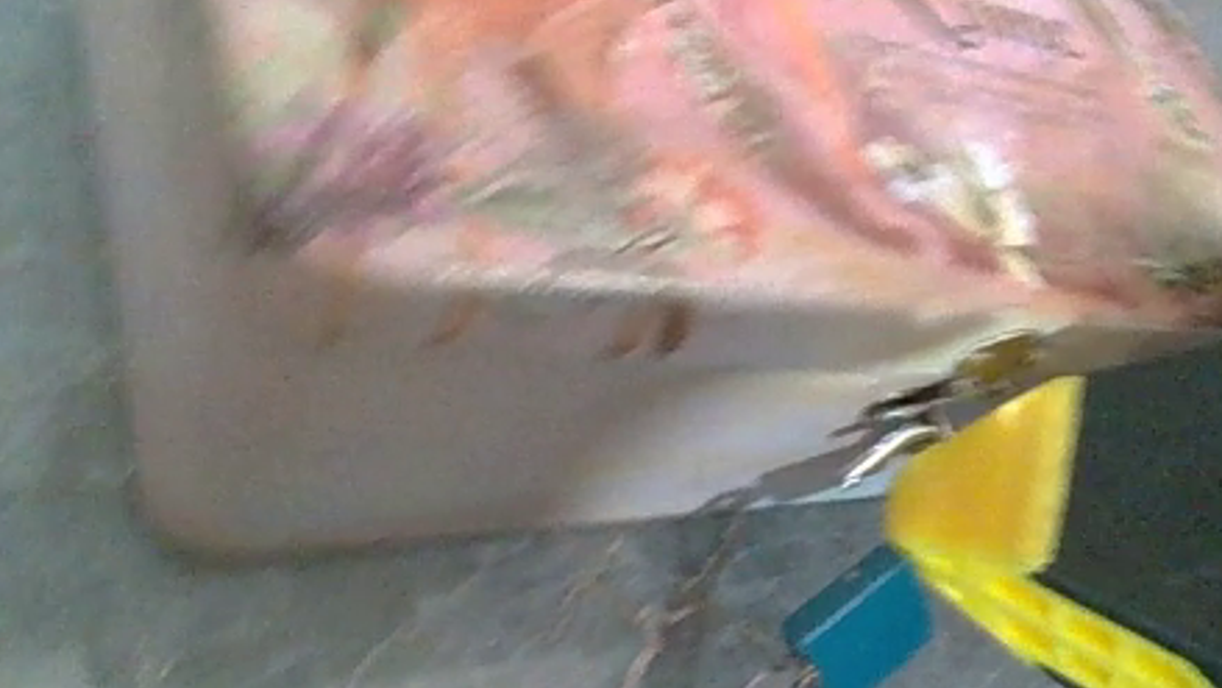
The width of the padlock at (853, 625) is 2.5 cm.
